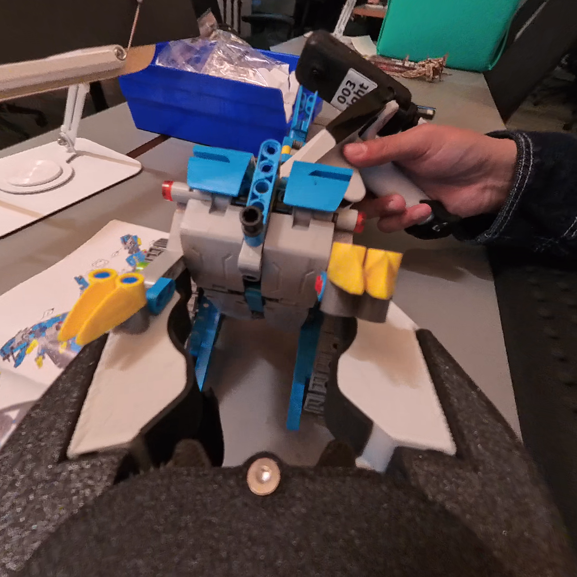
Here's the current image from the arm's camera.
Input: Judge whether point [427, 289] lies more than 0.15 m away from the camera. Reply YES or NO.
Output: YES.
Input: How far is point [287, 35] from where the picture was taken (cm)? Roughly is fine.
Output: Roughly 245 cm.
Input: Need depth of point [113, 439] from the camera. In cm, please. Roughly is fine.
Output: Roughly 6 cm.
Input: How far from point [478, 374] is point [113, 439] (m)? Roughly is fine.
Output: Roughly 0.27 m.
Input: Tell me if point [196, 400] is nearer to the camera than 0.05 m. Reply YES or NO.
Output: NO.
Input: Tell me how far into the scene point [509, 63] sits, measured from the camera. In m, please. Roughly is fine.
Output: Roughly 0.92 m.
